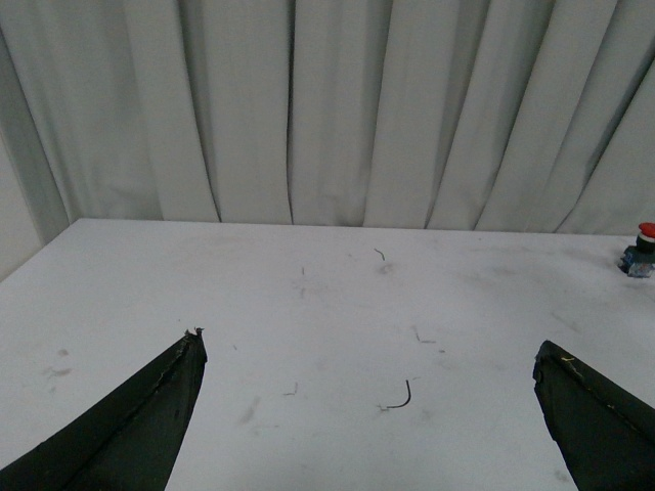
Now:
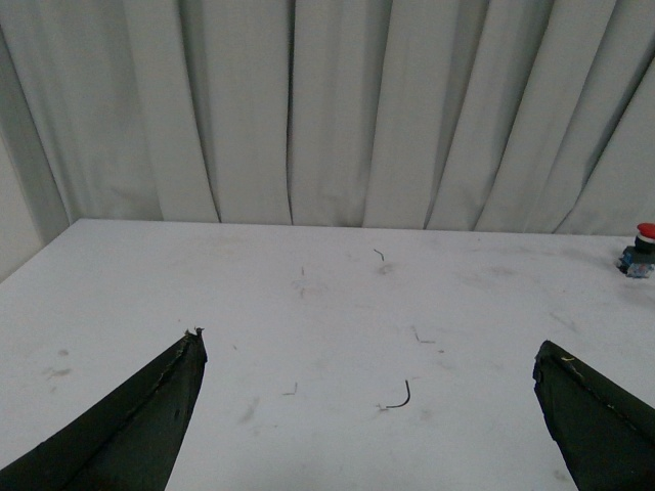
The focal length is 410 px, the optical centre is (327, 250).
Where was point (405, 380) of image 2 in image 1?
[406, 380]
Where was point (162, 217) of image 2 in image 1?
[162, 216]
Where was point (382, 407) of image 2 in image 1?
[382, 407]
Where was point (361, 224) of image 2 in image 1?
[362, 224]
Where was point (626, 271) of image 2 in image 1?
[628, 271]
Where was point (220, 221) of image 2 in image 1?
[220, 220]
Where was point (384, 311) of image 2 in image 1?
[384, 311]
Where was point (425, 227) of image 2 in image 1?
[425, 227]
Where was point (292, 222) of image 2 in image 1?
[292, 221]
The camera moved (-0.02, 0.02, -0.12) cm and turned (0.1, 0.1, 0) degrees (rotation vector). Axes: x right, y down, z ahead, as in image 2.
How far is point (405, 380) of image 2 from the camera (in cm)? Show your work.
In image 1: (406, 380)
Lens distortion: small
Corrected for the turn = (406, 380) rotated by (-0.1, -0.1, 0) degrees = (405, 381)
Disparity in y = 381 − 380 = 1 px, too small to triangulate
Estimated depth ≈ 41.7 cm
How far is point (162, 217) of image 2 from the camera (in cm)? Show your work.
In image 1: (162, 216)
Lens distortion: small
Corrected for the turn = (162, 216) rotated by (-0.1, -0.1, 0) degrees = (161, 217)
Disparity in x = 161 − 162 = -1 px, too small to triangulate
Estimated depth ≈ 68.1 cm
